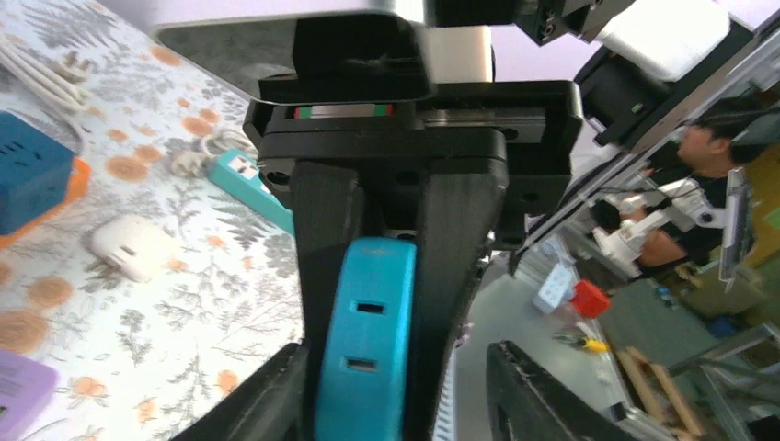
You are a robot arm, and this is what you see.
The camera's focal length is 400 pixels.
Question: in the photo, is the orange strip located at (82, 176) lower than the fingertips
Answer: nope

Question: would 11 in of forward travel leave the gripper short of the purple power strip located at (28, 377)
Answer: nope

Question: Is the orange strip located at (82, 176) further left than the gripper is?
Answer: yep

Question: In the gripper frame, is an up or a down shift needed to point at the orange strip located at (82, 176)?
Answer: down

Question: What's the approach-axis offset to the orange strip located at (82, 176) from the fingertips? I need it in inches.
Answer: 11.4 in

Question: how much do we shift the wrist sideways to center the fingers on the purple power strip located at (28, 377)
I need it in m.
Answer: left by 0.245 m

